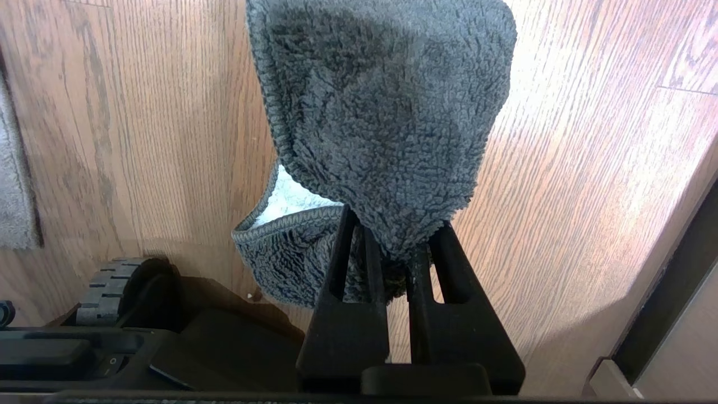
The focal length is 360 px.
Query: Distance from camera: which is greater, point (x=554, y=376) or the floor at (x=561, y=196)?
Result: point (x=554, y=376)
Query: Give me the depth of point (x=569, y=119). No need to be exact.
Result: 44 centimetres
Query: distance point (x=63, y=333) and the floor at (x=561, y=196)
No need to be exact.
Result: 60 centimetres
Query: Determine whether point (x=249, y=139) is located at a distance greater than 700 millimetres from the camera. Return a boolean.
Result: false
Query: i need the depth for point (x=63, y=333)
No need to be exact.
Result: 37 centimetres
